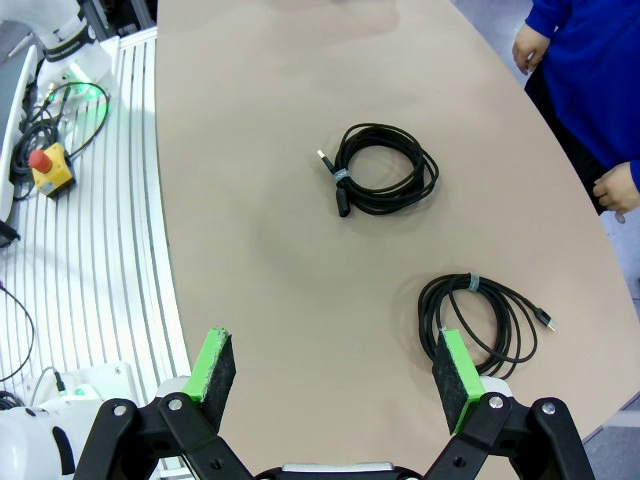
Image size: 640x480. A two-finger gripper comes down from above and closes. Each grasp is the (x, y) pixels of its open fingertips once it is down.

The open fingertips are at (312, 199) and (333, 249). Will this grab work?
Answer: No

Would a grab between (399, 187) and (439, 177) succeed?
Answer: No

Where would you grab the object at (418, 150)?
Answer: [[398, 175], [441, 189]]

